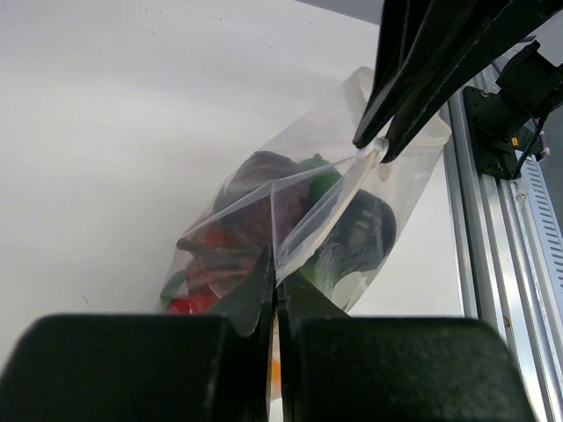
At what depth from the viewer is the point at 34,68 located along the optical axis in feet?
1.458

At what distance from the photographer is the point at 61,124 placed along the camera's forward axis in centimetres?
41.0

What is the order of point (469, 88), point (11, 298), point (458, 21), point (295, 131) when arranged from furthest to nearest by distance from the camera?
point (469, 88) > point (295, 131) > point (11, 298) > point (458, 21)

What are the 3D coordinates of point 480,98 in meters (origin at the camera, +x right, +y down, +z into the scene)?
(0.347, -0.202, 0.595)

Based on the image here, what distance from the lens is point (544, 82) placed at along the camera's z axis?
1.473 ft

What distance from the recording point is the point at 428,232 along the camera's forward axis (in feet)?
1.442

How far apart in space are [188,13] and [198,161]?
1.028 ft

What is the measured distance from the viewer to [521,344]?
0.386 m

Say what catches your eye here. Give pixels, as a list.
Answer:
- bag (290, 221)

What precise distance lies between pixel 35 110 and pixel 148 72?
0.493 feet

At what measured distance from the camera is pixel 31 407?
2.9 centimetres

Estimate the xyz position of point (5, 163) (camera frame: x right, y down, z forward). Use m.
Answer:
(-0.302, -0.055, 0.370)

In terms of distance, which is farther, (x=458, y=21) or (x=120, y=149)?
(x=120, y=149)

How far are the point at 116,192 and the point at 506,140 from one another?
0.575 metres

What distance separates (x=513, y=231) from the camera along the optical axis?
18.47 inches

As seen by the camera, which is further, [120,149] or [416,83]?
[120,149]

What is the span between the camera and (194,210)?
0.388 meters

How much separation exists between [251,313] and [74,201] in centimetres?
35.8
